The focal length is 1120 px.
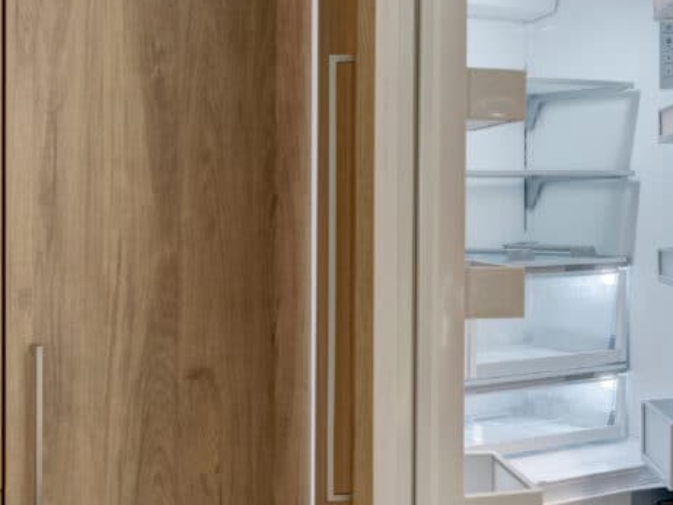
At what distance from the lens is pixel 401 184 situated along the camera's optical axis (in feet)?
5.38

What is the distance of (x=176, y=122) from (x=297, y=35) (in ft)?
0.76

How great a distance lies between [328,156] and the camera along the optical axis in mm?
1504

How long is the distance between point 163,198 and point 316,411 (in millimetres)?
388

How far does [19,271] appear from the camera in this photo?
1605 mm

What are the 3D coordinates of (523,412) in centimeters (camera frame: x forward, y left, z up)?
(211, -35, -30)

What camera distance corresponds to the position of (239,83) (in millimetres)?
1713

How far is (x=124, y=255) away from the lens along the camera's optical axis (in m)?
1.66

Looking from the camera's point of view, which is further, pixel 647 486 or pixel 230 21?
pixel 647 486

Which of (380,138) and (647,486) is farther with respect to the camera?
(647,486)

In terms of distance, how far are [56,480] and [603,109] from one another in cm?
114

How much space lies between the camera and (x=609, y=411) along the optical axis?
215 cm

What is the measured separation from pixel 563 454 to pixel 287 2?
98cm

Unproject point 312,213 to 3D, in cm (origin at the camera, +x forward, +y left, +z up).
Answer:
(176, 4, 6)

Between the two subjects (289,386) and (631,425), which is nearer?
(289,386)

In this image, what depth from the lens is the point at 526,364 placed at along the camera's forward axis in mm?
2021

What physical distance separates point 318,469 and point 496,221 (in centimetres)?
58

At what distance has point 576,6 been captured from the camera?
2023 mm

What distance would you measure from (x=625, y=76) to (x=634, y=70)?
0.02 m

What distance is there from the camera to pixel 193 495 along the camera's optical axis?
5.66ft

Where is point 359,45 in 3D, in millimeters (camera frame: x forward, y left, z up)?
(1373, -28, 253)
